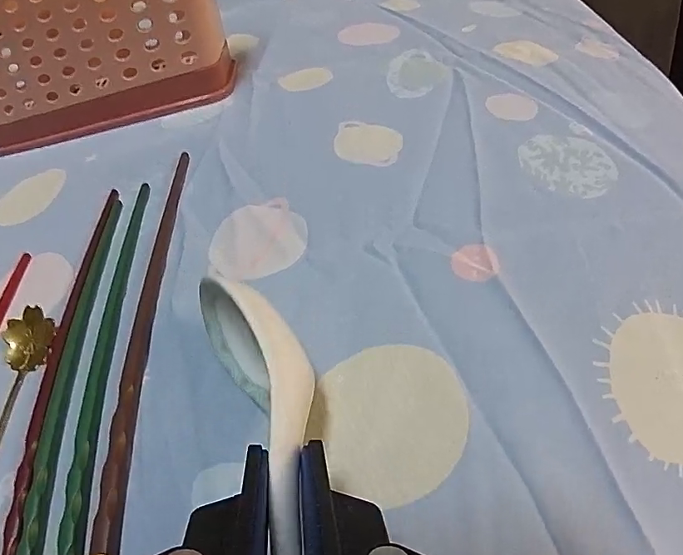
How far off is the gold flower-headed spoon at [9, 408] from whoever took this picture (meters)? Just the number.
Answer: 0.163
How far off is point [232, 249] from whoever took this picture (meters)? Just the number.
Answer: 0.207
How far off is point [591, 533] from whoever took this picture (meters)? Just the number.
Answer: 0.119
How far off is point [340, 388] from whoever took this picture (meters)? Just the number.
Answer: 0.160
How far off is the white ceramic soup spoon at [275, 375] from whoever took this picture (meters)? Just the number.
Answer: 0.137
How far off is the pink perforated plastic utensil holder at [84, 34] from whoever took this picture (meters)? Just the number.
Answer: 0.254
